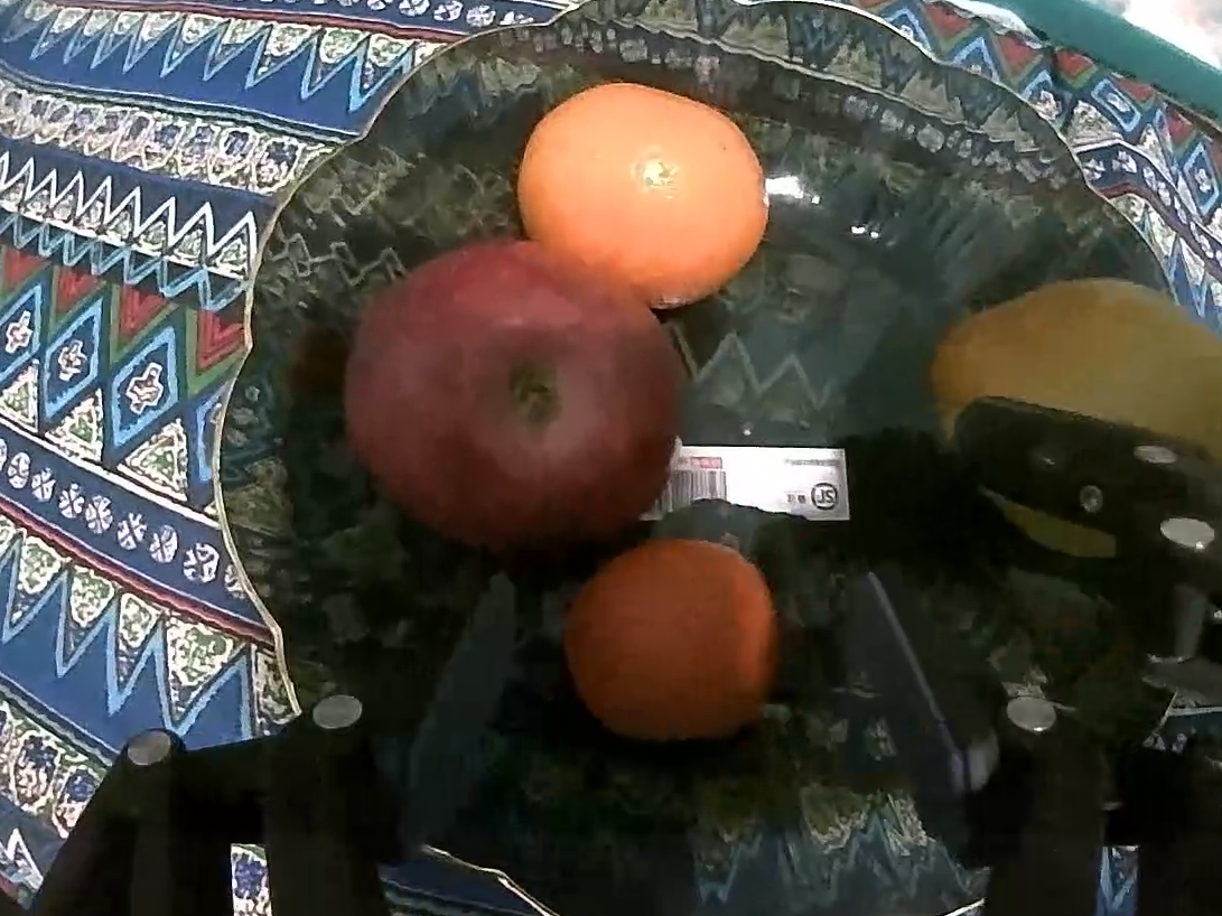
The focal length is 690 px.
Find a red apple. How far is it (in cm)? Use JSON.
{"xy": [507, 388], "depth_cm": 12.1}
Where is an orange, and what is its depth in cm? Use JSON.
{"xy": [644, 186], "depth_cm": 15.3}
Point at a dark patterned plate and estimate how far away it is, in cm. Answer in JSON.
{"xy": [924, 196], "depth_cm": 20.2}
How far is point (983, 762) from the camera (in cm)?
6.8
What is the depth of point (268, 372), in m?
0.133
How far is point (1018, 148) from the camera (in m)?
0.184
